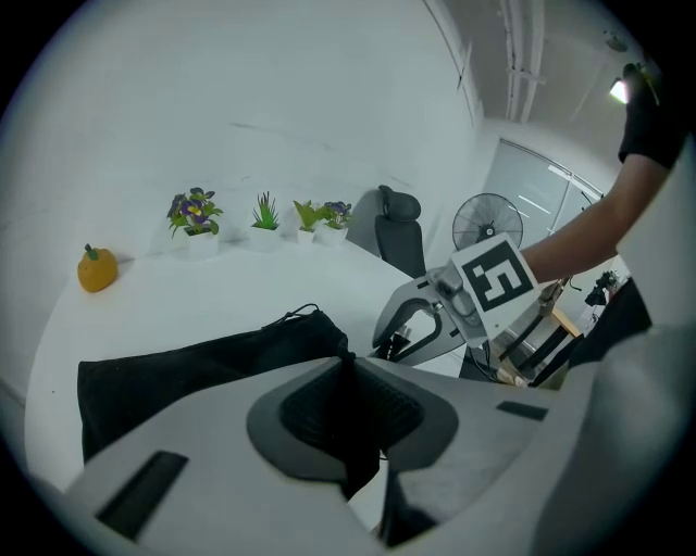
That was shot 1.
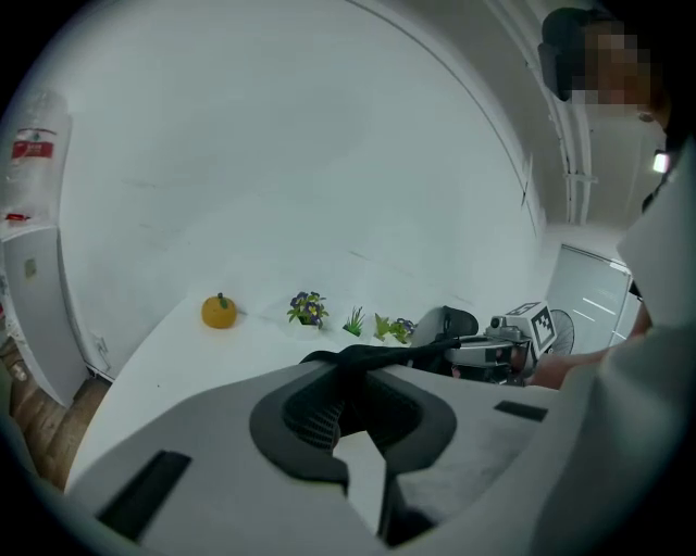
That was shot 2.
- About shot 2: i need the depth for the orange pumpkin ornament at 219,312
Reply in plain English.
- Maybe 37.0 centimeters.
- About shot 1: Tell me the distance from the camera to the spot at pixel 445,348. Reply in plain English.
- 16.5 centimeters, roughly.
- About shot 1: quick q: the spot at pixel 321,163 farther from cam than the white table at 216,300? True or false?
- true
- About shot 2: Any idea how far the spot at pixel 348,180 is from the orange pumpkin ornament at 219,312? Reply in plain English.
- Just about 54.3 centimeters.
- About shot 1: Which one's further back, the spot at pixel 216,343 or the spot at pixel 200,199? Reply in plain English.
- It's the spot at pixel 200,199.
